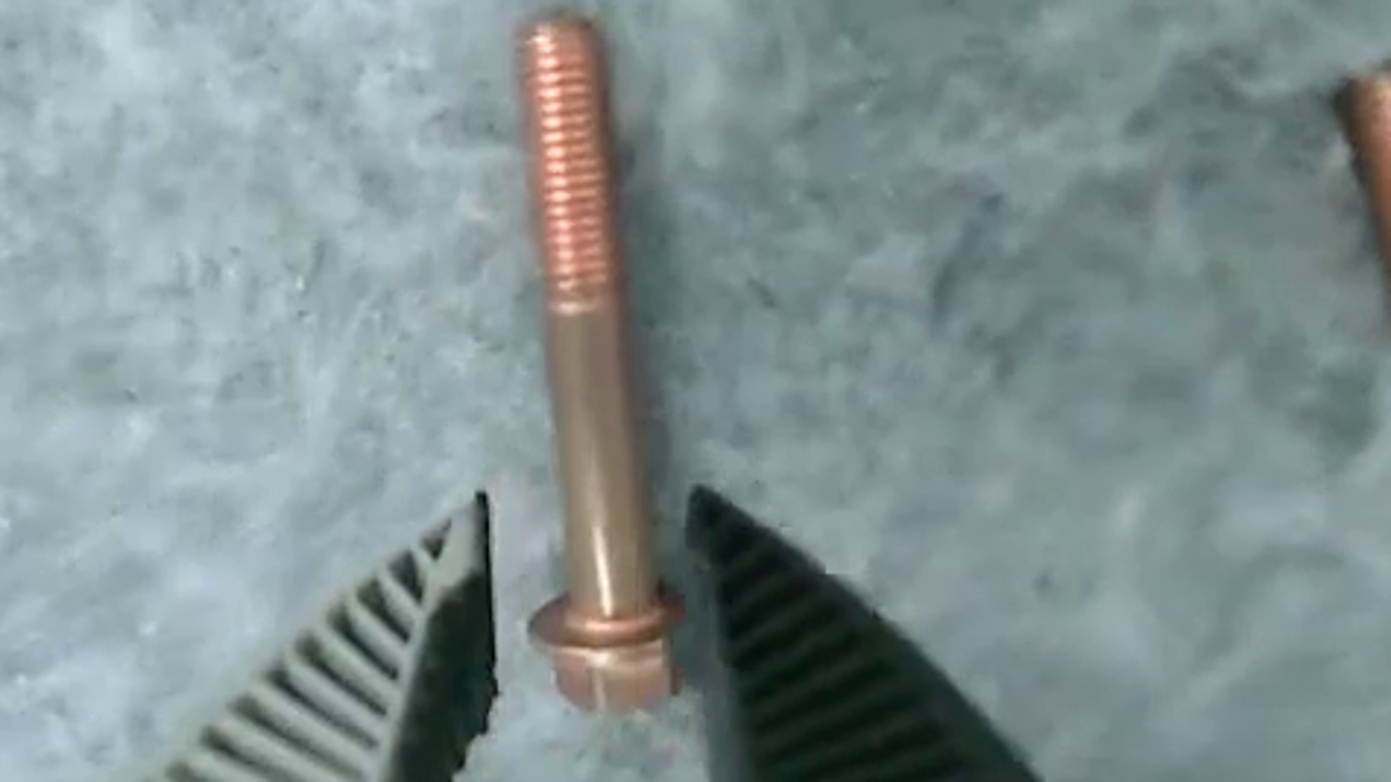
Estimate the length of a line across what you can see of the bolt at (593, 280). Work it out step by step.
Real size ≈ 7.0 cm
Endpoints: (588, 21), (603, 706)
Size in pixels = √((603 - 588)² + (706 - 21)²) = 685 px
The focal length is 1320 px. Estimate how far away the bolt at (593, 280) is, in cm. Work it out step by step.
Depth = focal length · real size / size in pixels = 1320 · 7.0 / 685 = 13.5 cm
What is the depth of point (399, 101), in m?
0.139
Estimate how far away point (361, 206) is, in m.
0.142
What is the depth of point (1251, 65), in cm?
13.5
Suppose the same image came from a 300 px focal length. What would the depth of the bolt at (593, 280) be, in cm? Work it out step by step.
Depth = focal length · real size / size in pixels = 300 · 7.0 / 685 = 3.1 cm
